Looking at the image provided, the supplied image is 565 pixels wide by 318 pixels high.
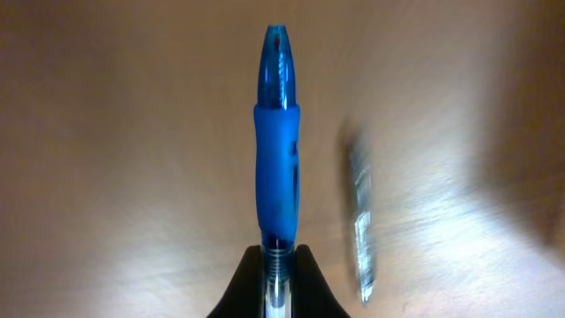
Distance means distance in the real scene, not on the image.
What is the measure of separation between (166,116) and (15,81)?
0.269 ft

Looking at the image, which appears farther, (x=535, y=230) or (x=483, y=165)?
(x=535, y=230)

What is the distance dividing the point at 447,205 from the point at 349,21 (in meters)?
0.145

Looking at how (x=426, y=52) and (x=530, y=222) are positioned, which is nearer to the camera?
(x=426, y=52)

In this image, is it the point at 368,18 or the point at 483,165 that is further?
the point at 483,165

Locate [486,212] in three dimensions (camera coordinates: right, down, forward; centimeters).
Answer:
(15.2, 4.0, 21.2)

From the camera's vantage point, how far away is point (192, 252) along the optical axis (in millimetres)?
206

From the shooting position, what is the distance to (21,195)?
183 mm

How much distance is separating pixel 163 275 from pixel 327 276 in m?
0.123

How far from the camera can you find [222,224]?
0.200m

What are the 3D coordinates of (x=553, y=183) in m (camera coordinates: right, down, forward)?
(0.197, 0.018, 0.207)

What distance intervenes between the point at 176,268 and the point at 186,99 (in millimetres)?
125

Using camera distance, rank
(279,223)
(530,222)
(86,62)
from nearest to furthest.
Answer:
(279,223), (86,62), (530,222)

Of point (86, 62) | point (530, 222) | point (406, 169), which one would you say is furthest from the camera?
point (530, 222)

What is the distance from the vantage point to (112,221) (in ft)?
0.634

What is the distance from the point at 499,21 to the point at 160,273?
10.80 inches

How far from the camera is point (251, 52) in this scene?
6.37 inches

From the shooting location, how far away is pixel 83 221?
0.192 metres

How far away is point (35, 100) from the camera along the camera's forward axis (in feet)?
0.535

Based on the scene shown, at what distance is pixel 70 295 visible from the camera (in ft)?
0.698

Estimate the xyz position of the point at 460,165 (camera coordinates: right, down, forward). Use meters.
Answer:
(0.122, 0.004, 0.196)

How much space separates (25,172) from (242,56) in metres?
0.153

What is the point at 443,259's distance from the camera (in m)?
0.225
